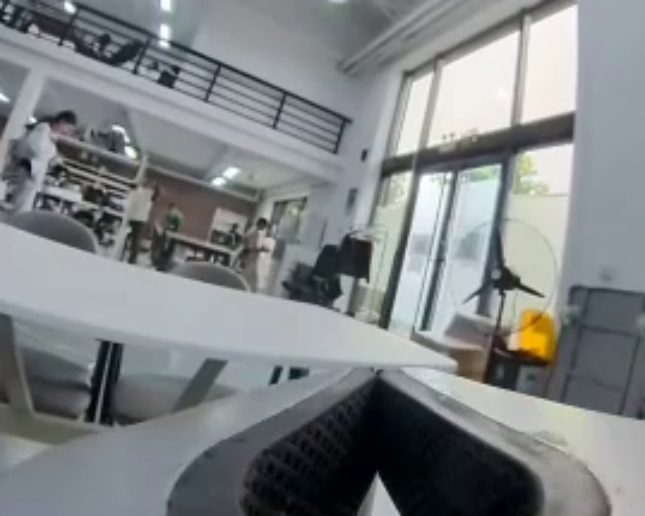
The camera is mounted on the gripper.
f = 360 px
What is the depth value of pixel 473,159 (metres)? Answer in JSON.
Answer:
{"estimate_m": 3.772}
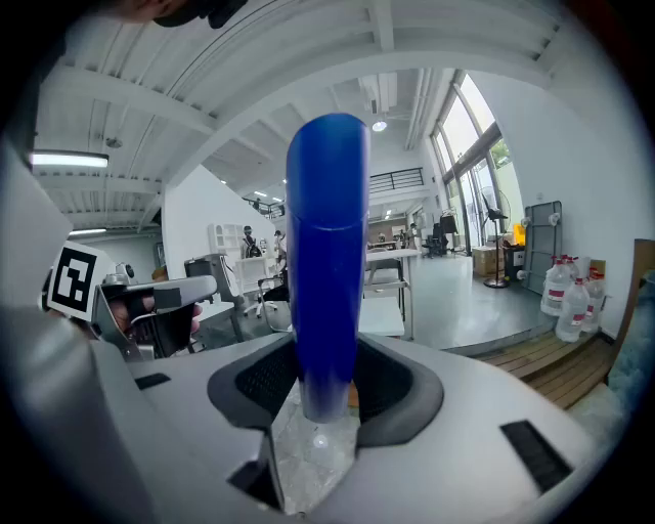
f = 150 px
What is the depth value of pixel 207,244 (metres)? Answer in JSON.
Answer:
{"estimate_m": 3.233}
